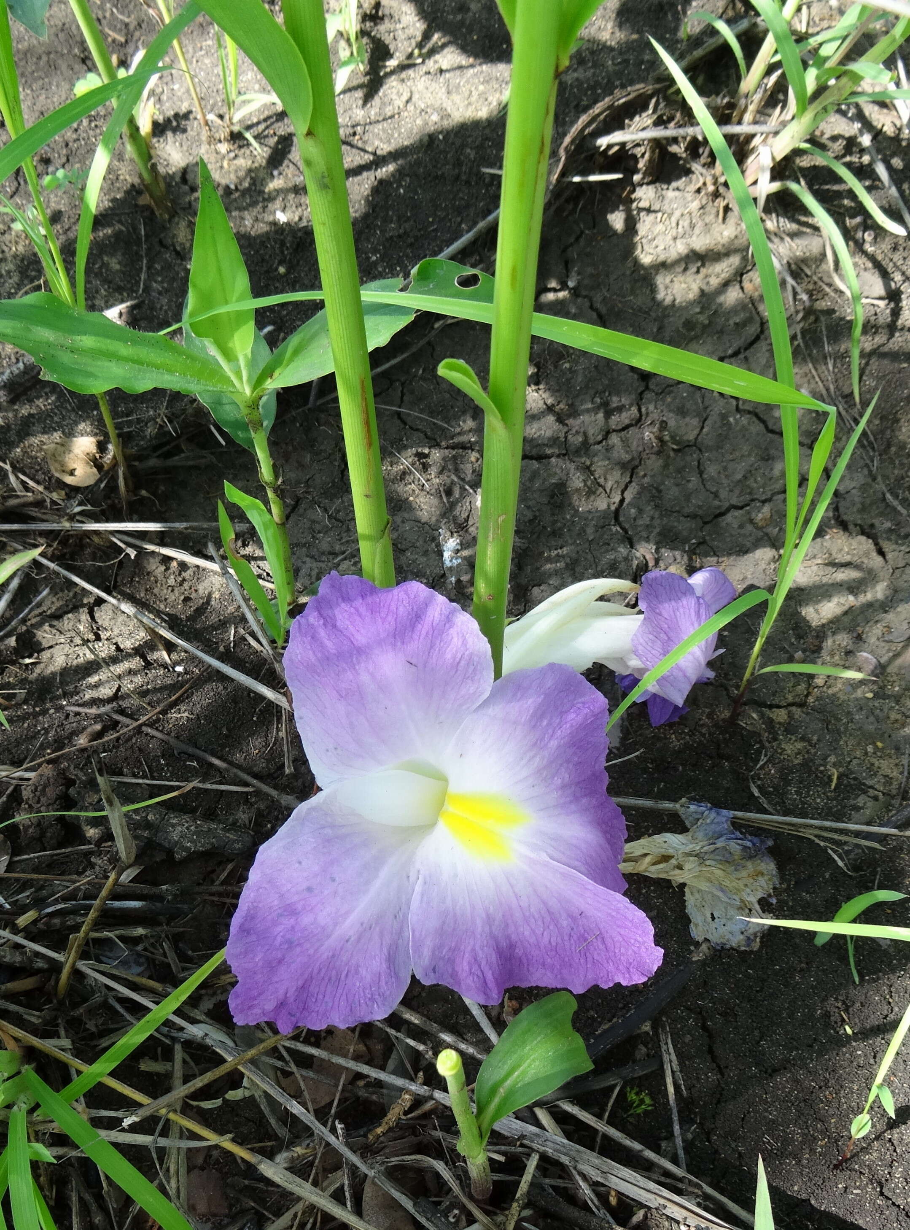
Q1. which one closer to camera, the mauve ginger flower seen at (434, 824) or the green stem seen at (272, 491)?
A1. The closer one is the mauve ginger flower.

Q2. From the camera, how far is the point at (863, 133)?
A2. The camera is 12.3 inches from the point at (863, 133).

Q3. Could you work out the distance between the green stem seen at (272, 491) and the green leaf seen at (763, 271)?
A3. It's about 5.0 inches.

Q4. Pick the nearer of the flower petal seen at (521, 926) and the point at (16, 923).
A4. The flower petal seen at (521, 926) is nearer.

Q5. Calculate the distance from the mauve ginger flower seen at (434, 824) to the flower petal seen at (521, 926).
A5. Roughly 1.1 inches in a straight line.

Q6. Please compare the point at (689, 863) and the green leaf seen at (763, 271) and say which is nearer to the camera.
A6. I'd say the green leaf seen at (763, 271).

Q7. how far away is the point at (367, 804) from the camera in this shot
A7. It's about 6.8 inches away.

